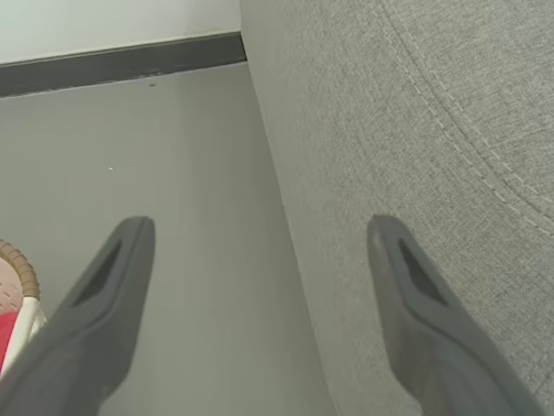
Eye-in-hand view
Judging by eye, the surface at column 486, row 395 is 7 cm from the camera.
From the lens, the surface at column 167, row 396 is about 45 cm away.
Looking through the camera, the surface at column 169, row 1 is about 63 cm away.
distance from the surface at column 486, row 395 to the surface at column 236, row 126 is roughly 59 cm
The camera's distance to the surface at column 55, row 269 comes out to 53 cm.
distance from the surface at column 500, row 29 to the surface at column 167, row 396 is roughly 38 cm
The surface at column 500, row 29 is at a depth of 21 cm.
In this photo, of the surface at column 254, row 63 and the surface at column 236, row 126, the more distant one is the surface at column 236, row 126.
